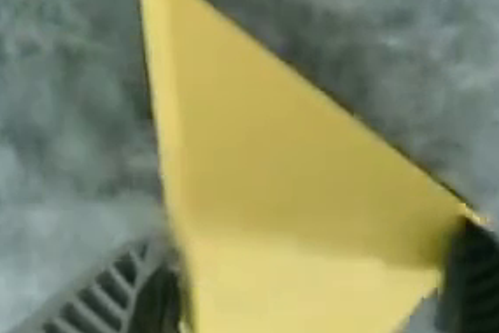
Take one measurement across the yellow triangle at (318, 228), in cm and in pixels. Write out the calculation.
Real size: about 4.4 cm
Edge pixels: (179, 246), (467, 209)
Apparent size = sqrt((467 - 179)^2 + (246 - 209)^2) = 290 px
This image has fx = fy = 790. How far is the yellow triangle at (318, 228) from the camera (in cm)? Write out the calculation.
Distance from the camera = focal length * real size / apparent size = 790 * 4.4 / 290 = 12.0 cm
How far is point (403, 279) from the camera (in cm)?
12.3
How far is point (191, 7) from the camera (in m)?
0.105
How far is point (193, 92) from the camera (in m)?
0.108
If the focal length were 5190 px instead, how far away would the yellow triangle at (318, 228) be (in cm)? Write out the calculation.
Distance from the camera = focal length * real size / apparent size = 5190 * 4.4 / 290 = 78.7 cm
